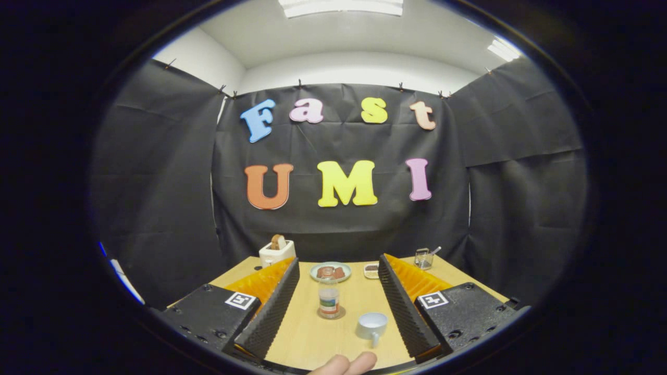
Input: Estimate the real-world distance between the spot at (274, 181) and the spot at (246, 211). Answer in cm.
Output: 29.4 centimeters
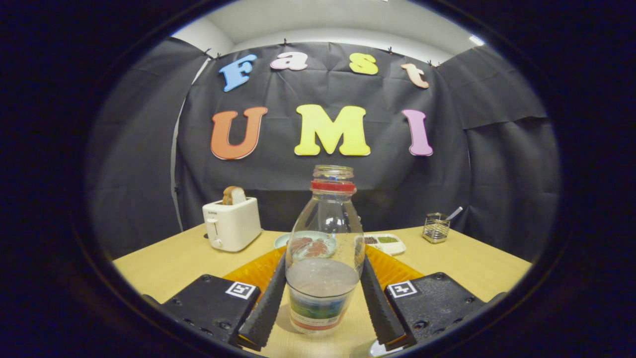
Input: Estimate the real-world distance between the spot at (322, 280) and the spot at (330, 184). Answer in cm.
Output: 6.9 centimeters
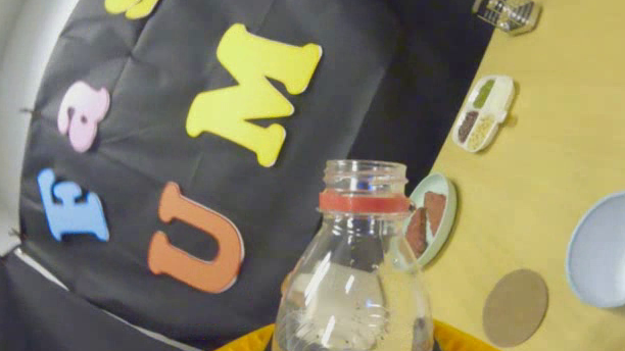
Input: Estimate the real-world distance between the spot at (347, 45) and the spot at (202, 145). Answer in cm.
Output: 47.3 centimeters
